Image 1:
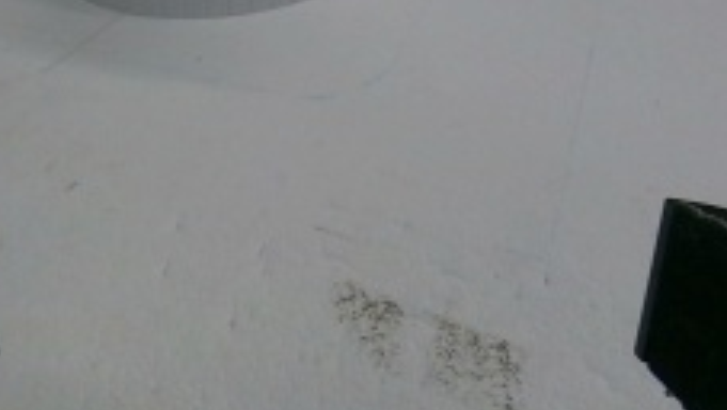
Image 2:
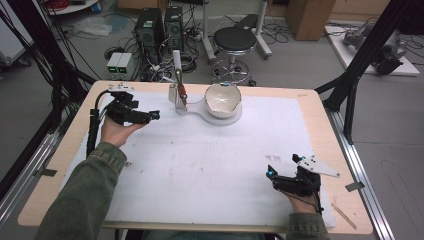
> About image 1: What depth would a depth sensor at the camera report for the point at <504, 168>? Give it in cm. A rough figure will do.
24 centimetres
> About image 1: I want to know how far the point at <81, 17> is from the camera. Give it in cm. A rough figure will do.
31 centimetres
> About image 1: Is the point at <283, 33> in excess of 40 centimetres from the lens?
no
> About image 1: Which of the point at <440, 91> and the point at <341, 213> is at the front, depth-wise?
the point at <341, 213>
